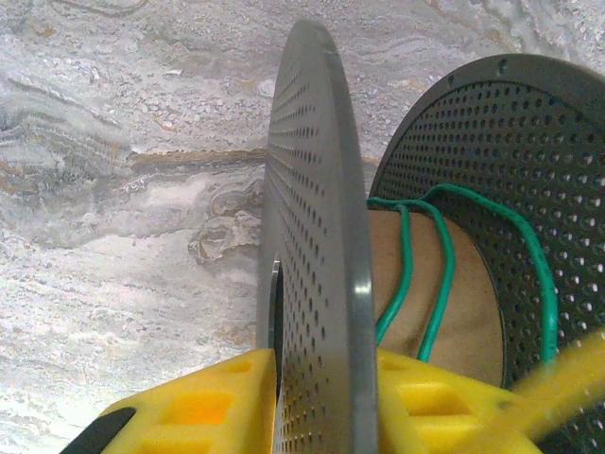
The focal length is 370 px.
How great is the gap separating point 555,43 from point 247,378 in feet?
0.954

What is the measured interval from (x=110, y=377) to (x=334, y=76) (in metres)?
0.239

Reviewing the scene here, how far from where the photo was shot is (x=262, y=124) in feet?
0.726

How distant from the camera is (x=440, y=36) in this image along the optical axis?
0.231 m

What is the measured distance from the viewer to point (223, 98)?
0.216 meters

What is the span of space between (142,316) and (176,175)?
89 mm

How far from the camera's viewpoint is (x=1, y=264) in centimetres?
20.9

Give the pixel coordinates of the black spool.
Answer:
(312,189)

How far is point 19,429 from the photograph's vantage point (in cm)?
22.4

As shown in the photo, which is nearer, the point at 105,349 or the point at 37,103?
the point at 37,103

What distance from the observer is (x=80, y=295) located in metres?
0.219

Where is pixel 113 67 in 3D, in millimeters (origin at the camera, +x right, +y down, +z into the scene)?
(-107, -88, 203)

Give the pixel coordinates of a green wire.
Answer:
[407, 272]

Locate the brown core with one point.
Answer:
[468,303]

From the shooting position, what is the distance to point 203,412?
73mm

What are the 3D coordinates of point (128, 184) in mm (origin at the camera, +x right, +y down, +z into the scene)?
(-104, -25, 214)

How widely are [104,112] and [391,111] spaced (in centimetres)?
16.9

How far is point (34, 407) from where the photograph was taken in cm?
22.4
